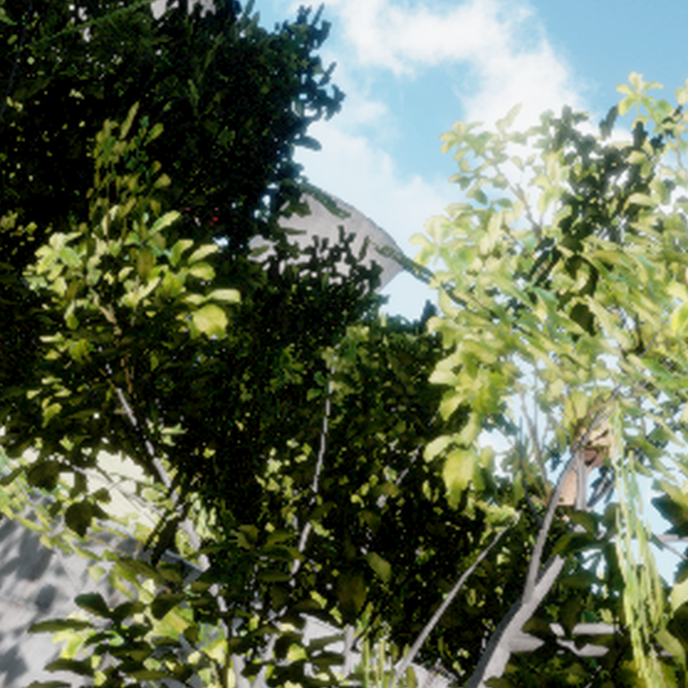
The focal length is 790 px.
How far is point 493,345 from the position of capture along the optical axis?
4.28 meters

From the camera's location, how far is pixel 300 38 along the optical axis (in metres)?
8.76

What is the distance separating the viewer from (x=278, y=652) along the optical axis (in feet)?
13.4

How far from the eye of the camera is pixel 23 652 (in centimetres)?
811

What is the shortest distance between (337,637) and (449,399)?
52.4 inches

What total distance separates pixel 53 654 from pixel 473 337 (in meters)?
6.14

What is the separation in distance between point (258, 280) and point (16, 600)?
3995 millimetres

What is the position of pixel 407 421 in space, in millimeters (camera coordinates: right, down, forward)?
(486, 568, 6856)

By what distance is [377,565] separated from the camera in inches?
171

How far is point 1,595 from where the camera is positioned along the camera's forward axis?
24.9ft

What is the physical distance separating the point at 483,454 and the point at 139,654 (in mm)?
2050

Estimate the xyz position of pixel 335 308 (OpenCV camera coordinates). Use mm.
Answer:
(-137, -495, 9230)

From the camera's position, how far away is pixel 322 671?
5582 millimetres

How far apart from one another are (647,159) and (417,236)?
126 centimetres

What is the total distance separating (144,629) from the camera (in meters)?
3.82

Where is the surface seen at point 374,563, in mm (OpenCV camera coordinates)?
(130, 1065, 4355)

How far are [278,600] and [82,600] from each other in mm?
866

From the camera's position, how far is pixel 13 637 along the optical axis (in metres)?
7.93
